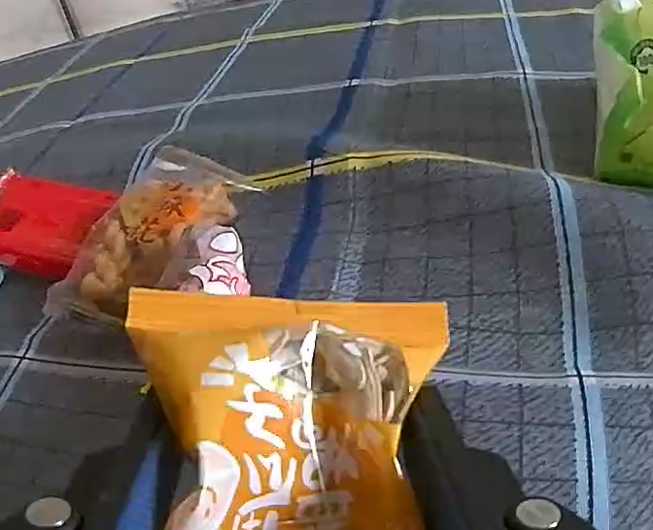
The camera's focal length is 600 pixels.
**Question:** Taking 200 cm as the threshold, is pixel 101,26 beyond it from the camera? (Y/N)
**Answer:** N

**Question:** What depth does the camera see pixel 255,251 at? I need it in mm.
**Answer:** It's about 245 mm away.

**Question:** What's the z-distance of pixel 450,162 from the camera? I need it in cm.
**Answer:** I'd say 24.2 cm.

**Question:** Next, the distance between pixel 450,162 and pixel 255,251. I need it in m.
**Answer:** Best guess: 0.089 m.

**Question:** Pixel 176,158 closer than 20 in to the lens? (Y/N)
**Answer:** Y

